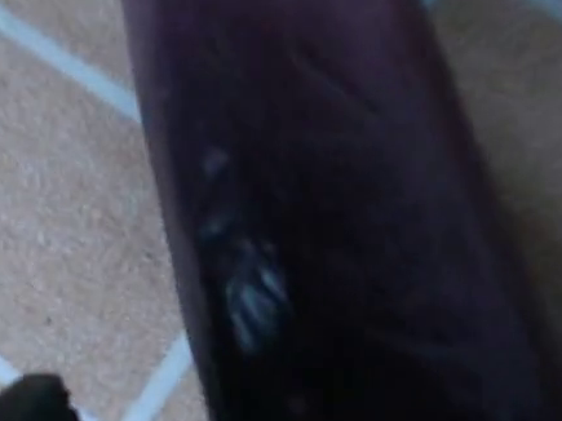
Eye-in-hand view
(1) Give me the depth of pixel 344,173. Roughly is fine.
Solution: It's roughly 10 cm from the lens.
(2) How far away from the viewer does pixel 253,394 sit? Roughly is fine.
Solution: 10 cm or so.
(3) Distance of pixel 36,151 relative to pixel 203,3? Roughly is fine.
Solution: ~5 cm
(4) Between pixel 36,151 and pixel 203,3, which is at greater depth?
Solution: Farther: pixel 36,151
